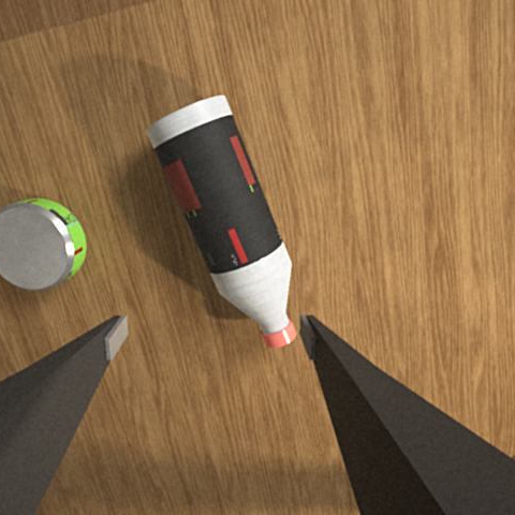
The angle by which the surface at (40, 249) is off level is 0 degrees.
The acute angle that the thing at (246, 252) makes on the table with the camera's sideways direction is 68 degrees.
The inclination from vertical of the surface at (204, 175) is 89 degrees.
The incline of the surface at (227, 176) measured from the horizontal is 28 degrees.
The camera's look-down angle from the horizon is 74 degrees.
